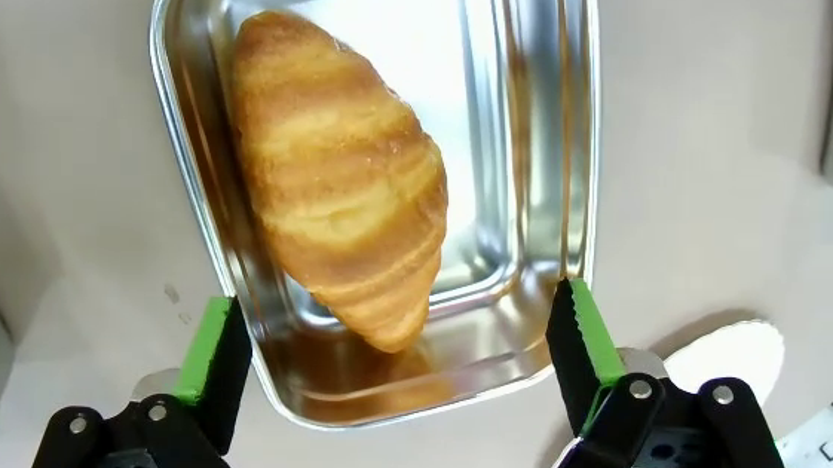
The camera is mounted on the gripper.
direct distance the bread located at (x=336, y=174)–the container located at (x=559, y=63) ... 0.081 metres.
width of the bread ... 0.067 metres.
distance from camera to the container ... 0.167 metres.
